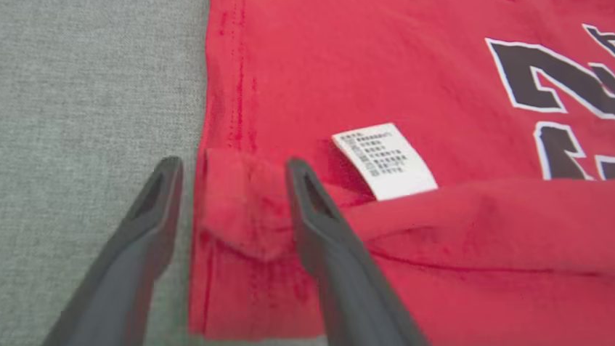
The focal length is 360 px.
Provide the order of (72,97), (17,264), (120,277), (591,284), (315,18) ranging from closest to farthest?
(120,277), (17,264), (72,97), (591,284), (315,18)

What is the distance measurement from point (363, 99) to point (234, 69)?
56mm

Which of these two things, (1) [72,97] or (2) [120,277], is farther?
(1) [72,97]

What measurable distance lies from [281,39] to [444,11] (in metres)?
0.09

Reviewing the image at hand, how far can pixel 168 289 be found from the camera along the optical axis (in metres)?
0.11

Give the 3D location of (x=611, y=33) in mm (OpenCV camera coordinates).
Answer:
(175, -81, 224)

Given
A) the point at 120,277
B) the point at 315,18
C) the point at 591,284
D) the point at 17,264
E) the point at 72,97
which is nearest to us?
the point at 120,277

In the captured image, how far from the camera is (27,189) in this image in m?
0.10

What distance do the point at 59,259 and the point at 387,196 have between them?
0.11 meters

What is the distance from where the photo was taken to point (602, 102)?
18.9cm

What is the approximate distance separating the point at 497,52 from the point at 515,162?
6.4cm

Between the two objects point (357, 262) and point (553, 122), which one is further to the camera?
point (553, 122)

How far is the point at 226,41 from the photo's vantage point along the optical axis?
14.4 centimetres

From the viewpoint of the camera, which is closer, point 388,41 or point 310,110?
point 310,110

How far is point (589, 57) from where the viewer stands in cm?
20.5

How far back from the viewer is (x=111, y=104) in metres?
0.12

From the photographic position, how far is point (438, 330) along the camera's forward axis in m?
0.13

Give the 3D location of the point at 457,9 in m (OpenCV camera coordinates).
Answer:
(0.079, -0.086, 0.195)

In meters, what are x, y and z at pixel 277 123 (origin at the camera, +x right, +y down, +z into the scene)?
(-0.012, -0.019, 0.140)

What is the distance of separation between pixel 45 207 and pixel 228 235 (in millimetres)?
61

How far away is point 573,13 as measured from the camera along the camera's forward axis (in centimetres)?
22.4

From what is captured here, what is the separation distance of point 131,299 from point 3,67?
0.12 metres

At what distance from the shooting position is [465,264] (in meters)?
0.13
